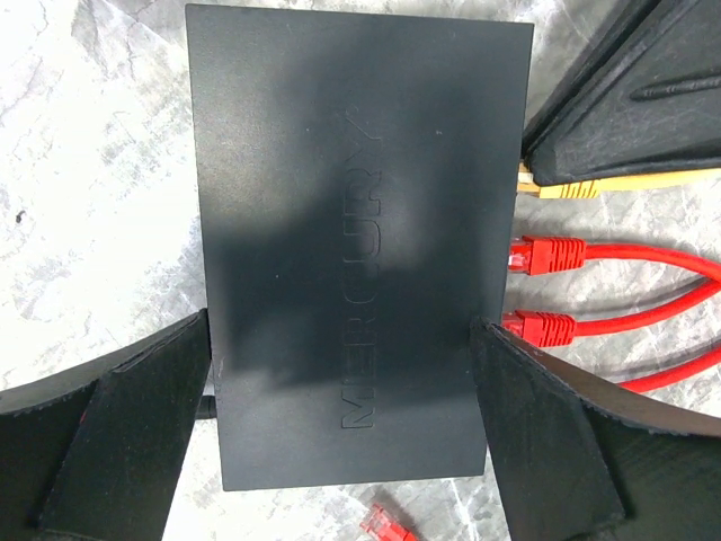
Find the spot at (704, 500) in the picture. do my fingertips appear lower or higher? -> The fingertips are higher in the picture.
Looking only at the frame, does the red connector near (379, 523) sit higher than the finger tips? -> No.
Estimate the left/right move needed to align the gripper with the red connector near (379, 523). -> It's 0.6 inches right.
